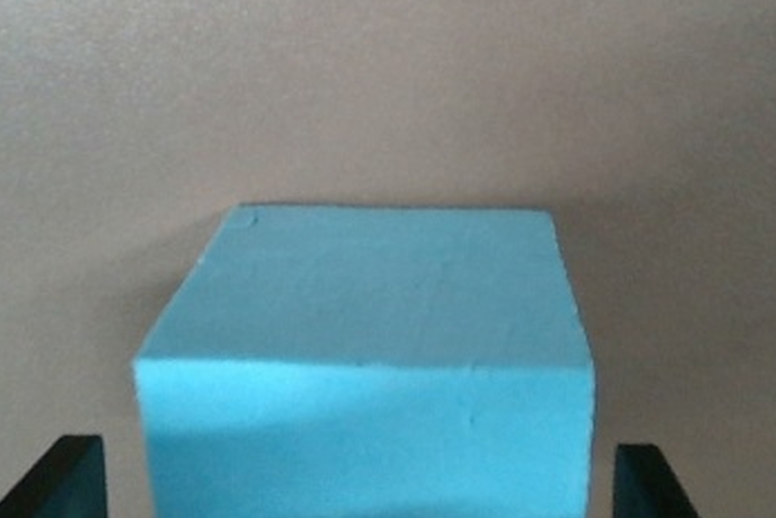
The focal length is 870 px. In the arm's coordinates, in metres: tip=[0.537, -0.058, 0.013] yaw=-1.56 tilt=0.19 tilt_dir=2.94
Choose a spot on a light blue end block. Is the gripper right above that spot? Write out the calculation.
Light blue end block: pixel (366, 376)
Where the gripper would land: (360, 488)
Gap right in the image: about 0.007 m
Gap up in the image: about 0.047 m
Image right, in the arm's axes = (cos(yaw), sin(yaw)) = (cos(-1.56), sin(-1.56)) = (0.011, -1.000)
Image up, in the arm's axes = (-sin(yaw), cos(yaw)) = (1.000, 0.011)
Move = gap right * image right + gap up * image up = 0.007 * (0.011, -1.000) + 0.047 * (1.000, 0.011) = (0.047, -0.006) m
Target = tip + move = (0.537, -0.058) + (0.047, -0.006) = (0.584, -0.064) m
Length of the move = sqrt(0.047^2 + (-0.006)^2) = 0.047 m
Lined up (within 0.02 m)? 0.047 >= 0.02, so no
